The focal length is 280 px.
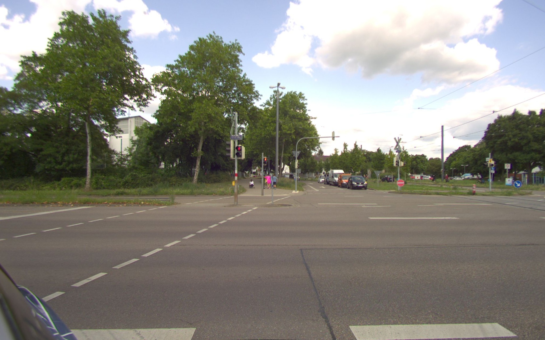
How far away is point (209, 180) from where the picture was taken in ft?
114

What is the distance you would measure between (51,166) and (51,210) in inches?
710

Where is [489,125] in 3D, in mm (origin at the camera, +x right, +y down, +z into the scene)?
(38531, -7376, 49318)

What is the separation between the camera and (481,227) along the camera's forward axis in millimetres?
7538

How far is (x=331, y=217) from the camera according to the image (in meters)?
9.57

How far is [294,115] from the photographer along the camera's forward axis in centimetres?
3754

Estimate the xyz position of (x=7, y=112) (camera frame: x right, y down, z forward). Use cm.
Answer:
(-2155, -453, 2343)

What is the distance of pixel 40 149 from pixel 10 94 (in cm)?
478

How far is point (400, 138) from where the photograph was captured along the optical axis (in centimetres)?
2786

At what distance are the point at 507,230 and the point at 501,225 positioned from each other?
36.0 inches

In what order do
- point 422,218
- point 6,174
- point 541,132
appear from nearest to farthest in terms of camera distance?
point 422,218 → point 6,174 → point 541,132

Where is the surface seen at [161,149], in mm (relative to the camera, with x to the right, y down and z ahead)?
(-14275, -2580, 37846)

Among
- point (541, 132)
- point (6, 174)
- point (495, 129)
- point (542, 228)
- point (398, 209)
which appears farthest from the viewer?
point (495, 129)

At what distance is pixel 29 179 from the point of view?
25.9 metres

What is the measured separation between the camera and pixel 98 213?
34.9 feet

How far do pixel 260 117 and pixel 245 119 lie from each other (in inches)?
60.2

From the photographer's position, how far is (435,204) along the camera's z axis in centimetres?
1403

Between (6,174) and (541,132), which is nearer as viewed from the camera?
(6,174)

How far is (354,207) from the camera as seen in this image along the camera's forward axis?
12581mm

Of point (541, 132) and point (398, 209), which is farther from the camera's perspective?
point (541, 132)

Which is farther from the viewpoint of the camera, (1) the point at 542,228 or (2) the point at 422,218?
(2) the point at 422,218

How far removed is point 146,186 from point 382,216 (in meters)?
24.2

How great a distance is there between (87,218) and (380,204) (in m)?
12.7
